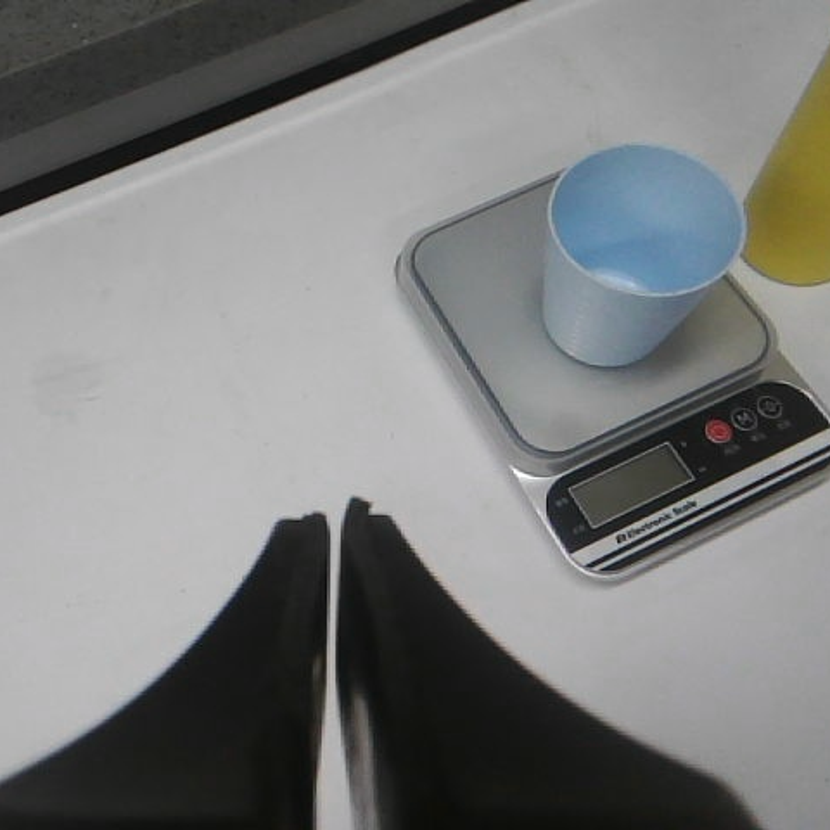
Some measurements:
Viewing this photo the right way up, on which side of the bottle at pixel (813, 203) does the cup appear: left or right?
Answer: left
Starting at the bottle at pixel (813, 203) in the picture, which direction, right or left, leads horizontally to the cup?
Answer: left
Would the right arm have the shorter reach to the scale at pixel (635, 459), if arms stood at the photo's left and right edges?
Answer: yes
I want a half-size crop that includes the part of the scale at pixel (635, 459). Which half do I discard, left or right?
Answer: left
